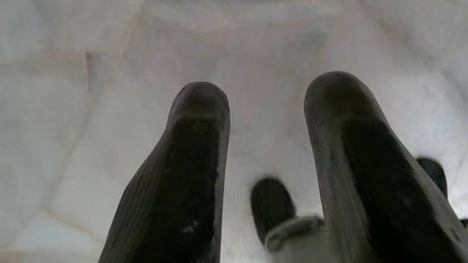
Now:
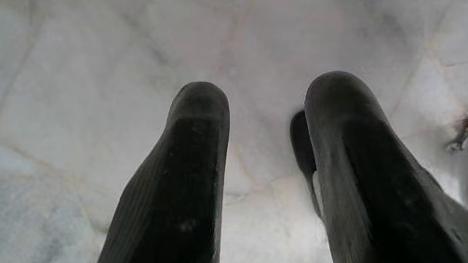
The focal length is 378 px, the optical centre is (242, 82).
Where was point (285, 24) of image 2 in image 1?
hidden
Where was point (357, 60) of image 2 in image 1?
[421, 118]
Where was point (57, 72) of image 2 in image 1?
[118, 141]
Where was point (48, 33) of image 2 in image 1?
[108, 102]
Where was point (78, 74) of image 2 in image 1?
[141, 143]
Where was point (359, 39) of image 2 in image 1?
[421, 97]
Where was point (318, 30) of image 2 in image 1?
[381, 89]
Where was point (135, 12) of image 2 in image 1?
[198, 77]
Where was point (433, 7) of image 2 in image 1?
out of view
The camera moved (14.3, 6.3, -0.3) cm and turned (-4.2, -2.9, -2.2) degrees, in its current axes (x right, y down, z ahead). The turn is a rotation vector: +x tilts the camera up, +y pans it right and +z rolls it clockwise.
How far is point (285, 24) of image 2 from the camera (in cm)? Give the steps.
Same point in image 1: hidden, so can't triangulate
Depth ~ 63.5 cm
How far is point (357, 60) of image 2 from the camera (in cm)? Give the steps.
Same point in image 1: (421, 118)
Lens distortion: small
Without the rotation = (421, 118) rotated by (4.2, 2.9, 2.2) degrees = (443, 98)
Shift in x = 443 - 357 = 86 px
Pixels from centre = 443 - 242 = 201 px
Depth = (focal length * move right - pixels from centre * move ahead) / shift = (378 * 14.3 - 201 * (-0.3)) / 86 = (5405.4 - (-60.3)) / 86 = 5465.7 / 86 = 63.6 cm
